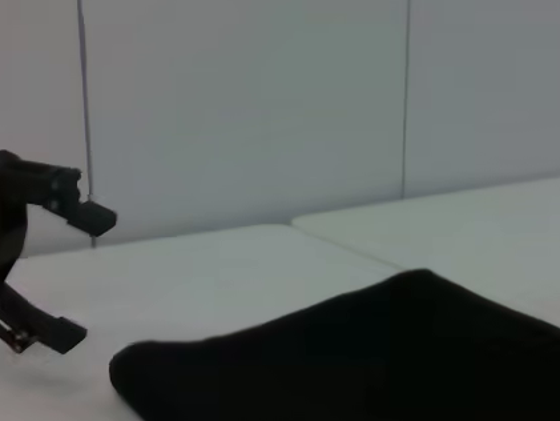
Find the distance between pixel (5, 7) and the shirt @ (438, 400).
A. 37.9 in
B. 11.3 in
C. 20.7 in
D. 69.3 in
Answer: C.
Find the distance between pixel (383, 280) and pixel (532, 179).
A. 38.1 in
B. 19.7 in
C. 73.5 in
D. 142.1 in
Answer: B.
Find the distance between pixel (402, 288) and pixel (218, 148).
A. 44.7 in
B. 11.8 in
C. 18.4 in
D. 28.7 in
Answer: B.
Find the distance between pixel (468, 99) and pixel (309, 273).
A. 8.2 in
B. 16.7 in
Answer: B.
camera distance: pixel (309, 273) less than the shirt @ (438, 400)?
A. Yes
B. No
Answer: B.
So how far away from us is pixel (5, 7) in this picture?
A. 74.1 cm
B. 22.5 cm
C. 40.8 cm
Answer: A.
